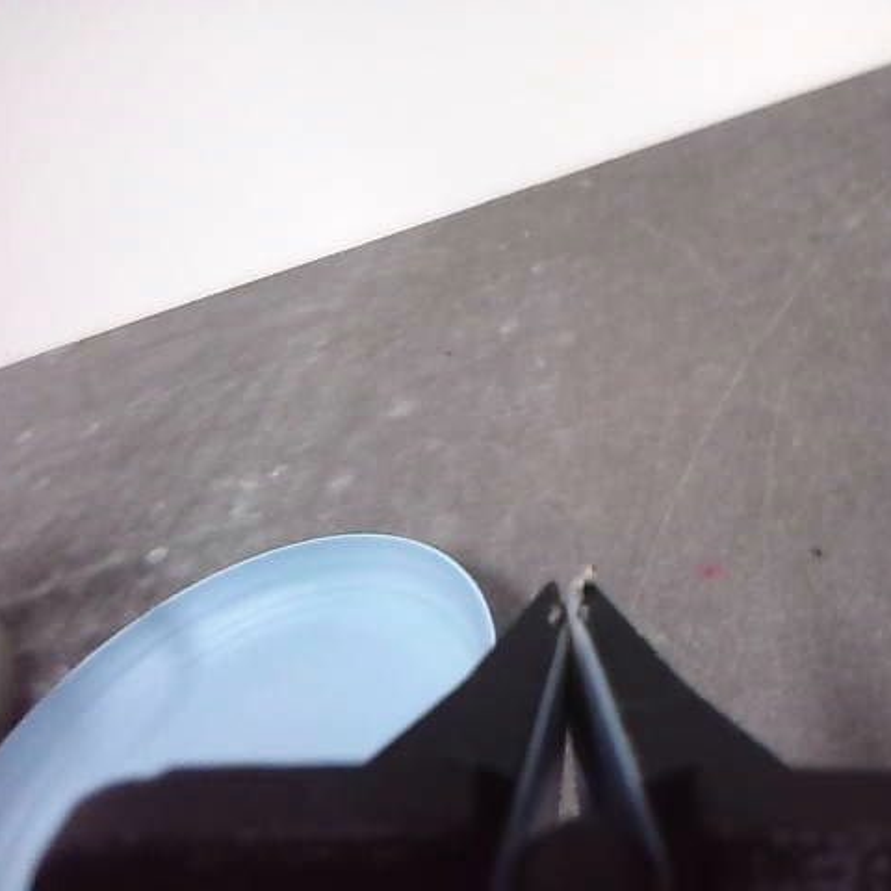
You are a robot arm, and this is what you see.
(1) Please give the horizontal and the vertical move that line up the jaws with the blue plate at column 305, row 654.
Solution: 102 mm to the left, then 122 mm down.
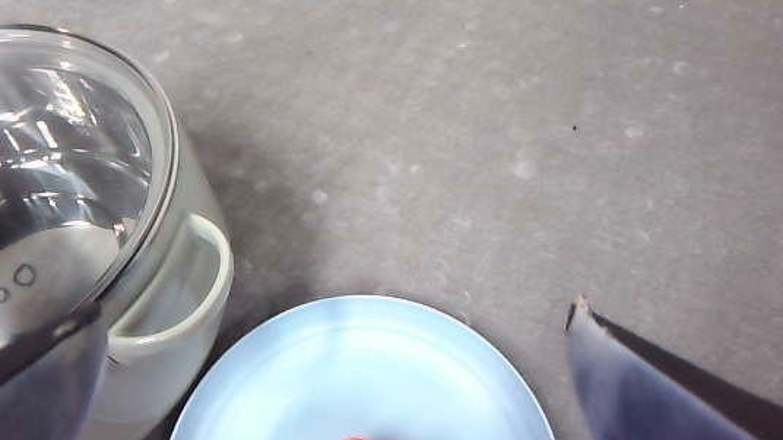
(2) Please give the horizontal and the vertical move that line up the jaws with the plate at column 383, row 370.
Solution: 26 mm to the right, then 160 mm down.
